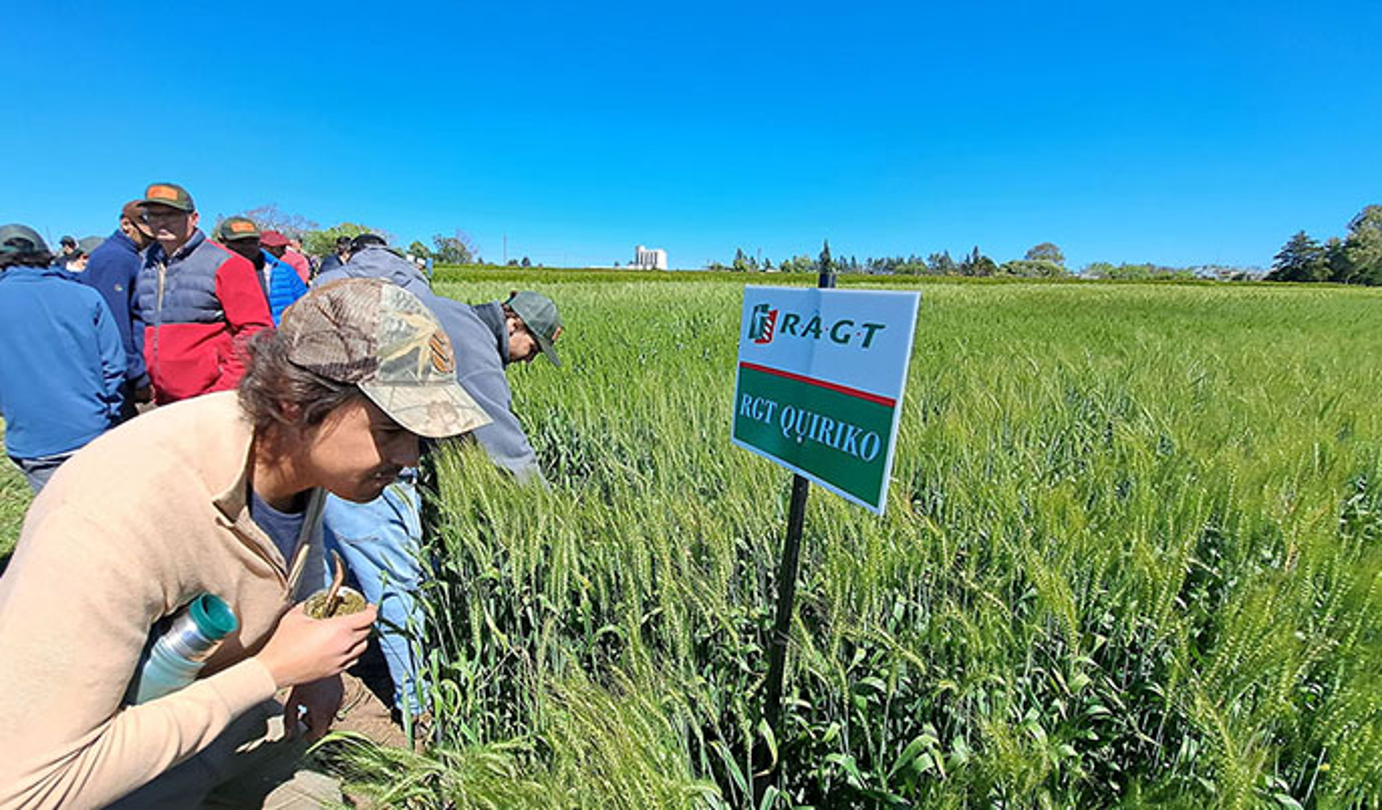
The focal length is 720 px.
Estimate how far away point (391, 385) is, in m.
0.98
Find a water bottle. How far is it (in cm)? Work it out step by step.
Pixel: (182, 649)
Endpoints: (129, 702), (224, 601)
Span in the image = √((224 − 129)² + (702 − 601)²) = 139 px
Real span ≈ 17.7 cm
Depth = focal length × real span / span in the image = 720 × 17.7 / 139 = 91.7 cm
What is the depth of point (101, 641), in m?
0.84
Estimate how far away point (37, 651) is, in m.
0.81
